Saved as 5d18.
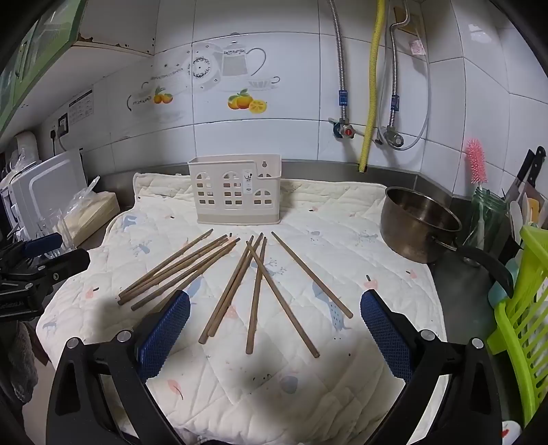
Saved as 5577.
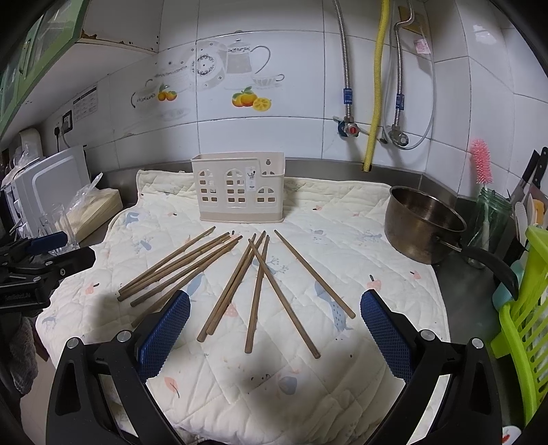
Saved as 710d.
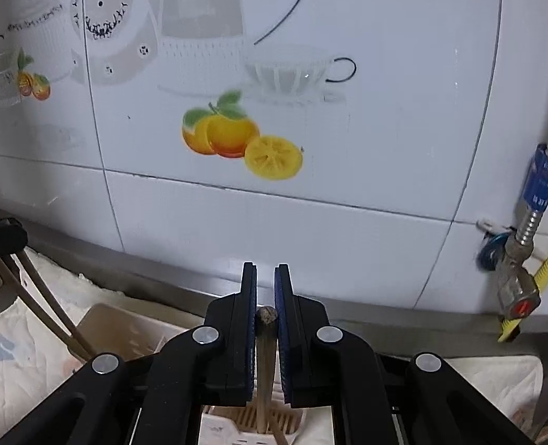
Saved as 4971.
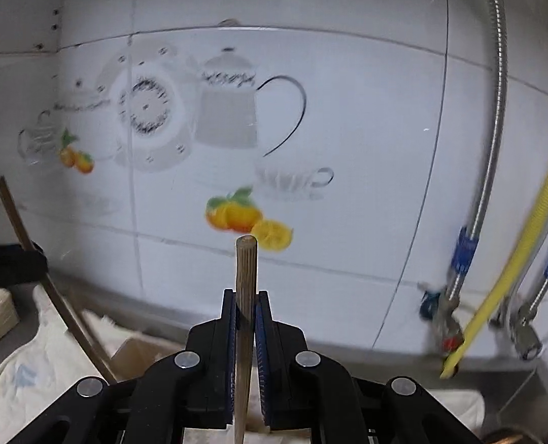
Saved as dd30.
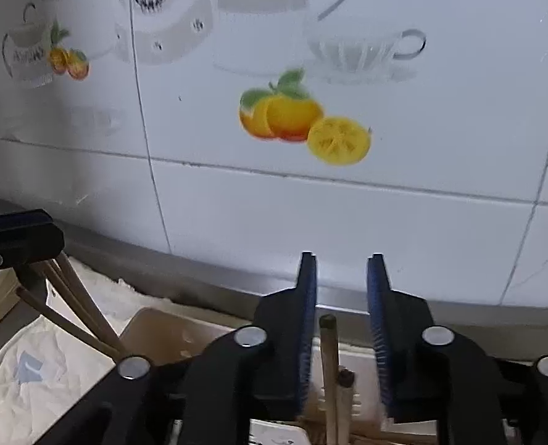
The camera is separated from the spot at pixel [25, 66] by 0.339 m.
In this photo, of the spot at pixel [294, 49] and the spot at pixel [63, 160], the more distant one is the spot at pixel [63, 160].
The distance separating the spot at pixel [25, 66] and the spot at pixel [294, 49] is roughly 0.322 m.
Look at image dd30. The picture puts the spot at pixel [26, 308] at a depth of 0.482 m.
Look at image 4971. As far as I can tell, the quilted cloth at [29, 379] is 0.326 m from the camera.
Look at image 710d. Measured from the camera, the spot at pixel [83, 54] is 0.224 m away.
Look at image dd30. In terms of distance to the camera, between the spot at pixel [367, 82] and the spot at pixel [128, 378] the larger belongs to the spot at pixel [367, 82].
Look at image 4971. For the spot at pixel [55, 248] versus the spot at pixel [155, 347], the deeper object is the spot at pixel [55, 248].
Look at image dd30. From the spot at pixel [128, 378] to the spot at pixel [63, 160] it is 0.397 m.
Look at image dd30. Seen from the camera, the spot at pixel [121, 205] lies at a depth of 0.389 m.
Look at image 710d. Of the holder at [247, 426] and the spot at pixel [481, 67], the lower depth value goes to the spot at pixel [481, 67].
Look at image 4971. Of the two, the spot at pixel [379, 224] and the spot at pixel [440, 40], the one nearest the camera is the spot at pixel [440, 40].
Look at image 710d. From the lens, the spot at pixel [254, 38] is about 0.195 m away.
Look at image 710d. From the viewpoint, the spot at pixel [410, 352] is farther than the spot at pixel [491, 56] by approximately 0.147 m.
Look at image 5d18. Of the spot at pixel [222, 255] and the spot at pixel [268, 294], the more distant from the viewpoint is the spot at pixel [222, 255].
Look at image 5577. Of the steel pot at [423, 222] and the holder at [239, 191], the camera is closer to the steel pot.
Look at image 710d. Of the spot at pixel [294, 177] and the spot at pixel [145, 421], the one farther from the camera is the spot at pixel [294, 177].
